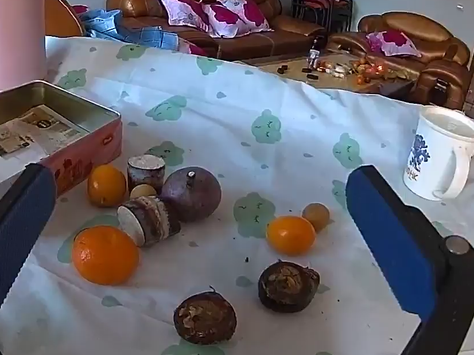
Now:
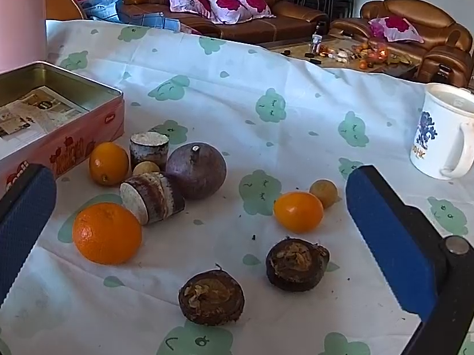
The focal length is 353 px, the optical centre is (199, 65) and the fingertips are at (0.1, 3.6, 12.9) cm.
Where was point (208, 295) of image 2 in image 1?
[202, 316]
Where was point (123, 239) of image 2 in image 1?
[121, 260]
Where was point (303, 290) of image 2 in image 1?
[293, 311]
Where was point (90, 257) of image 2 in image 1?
[88, 277]
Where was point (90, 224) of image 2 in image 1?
[89, 246]
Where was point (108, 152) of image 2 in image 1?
[106, 174]
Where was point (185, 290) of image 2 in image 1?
[180, 311]
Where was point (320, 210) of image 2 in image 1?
[312, 233]
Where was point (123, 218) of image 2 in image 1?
[120, 239]
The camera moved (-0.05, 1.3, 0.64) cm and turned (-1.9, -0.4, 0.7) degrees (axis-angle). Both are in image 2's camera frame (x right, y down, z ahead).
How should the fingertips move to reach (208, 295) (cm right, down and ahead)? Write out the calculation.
Same point in image 1: (202, 316)
Lens distortion: too large to triangulate
Depth by eye ≈ 17.6 cm
Right of the camera ≈ 0.5 cm
Down from the camera ≈ 13.5 cm
Offset = (right, down, depth) − fingertips = (0.5, 13.5, 17.6) − (0.1, 3.6, 12.9) = (0.4, 9.9, 4.7) cm
Is that point where the fingertips would close? no
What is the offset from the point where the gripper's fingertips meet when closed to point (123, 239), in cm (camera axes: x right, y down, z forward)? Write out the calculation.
Same point in image 1: (121, 260)
Lens distortion: too large to triangulate
Depth by eye ≈ 20.7 cm
Right of the camera ≈ -5.0 cm
Down from the camera ≈ 11.3 cm
Offset = (right, down, depth) − fingertips = (-5.0, 11.3, 20.7) − (0.1, 3.6, 12.9) = (-5.1, 7.7, 7.8) cm
Is that point where the fingertips would close? no
